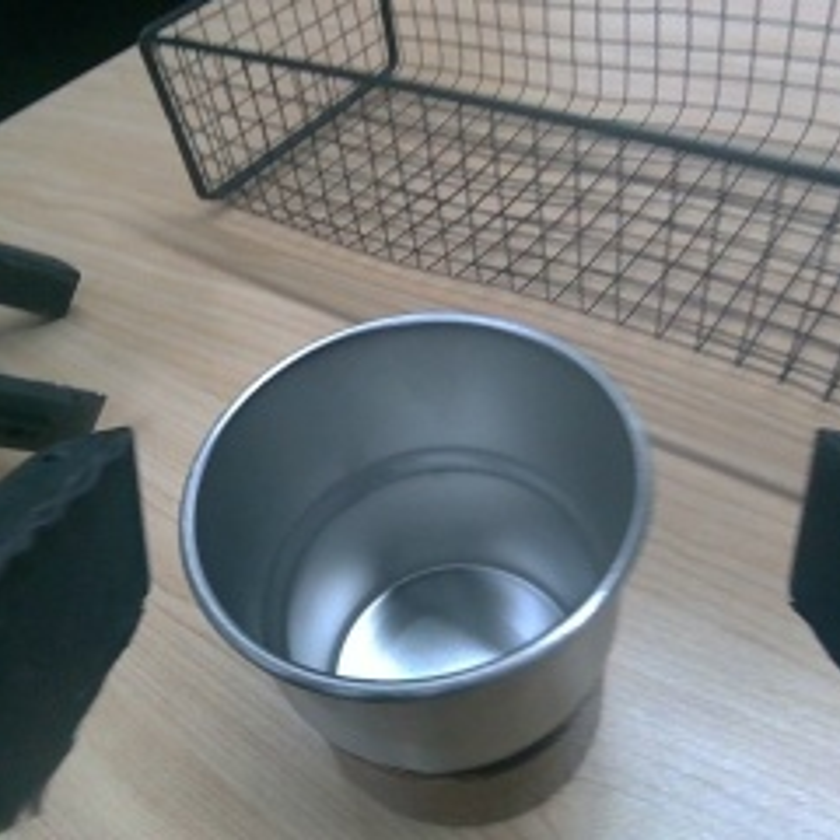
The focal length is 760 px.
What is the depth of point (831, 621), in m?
0.084
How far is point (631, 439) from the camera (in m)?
0.124
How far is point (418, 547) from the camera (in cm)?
19.4
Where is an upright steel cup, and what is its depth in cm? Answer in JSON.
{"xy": [414, 540], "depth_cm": 19.3}
